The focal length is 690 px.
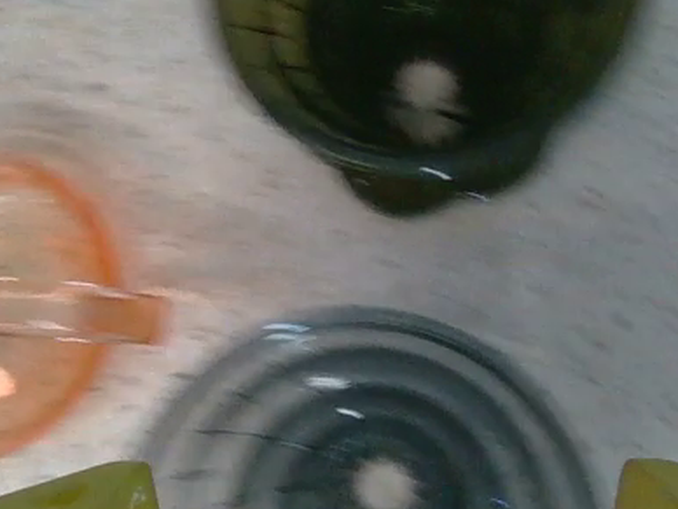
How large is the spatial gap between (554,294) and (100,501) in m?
0.175

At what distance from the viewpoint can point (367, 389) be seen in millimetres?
227

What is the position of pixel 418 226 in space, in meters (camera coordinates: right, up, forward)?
(0.027, 0.010, 0.233)

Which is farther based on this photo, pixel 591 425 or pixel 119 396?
pixel 119 396

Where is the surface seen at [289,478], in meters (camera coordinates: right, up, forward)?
(-0.016, -0.073, 0.227)

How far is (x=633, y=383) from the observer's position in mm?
216

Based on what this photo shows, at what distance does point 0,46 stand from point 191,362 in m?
0.143

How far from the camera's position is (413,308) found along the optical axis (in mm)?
229

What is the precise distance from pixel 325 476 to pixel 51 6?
0.661 ft

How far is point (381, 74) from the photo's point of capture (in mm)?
236

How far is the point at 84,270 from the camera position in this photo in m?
0.247

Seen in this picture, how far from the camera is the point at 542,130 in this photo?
14.9cm

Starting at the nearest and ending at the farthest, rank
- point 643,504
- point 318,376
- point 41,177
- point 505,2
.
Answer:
point 643,504
point 505,2
point 318,376
point 41,177

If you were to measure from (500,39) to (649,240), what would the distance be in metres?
0.082

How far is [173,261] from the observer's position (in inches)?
9.57

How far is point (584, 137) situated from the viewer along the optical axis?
0.752ft

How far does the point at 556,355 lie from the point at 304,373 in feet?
0.273

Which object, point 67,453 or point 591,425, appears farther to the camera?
point 67,453

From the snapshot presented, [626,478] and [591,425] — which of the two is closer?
[626,478]

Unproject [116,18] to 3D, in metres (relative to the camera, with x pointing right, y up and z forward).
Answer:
(-0.083, 0.089, 0.259)

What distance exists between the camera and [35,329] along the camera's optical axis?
246 millimetres

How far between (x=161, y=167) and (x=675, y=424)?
0.637 feet

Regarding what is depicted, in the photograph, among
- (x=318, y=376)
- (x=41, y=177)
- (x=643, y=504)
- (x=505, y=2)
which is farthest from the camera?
(x=41, y=177)
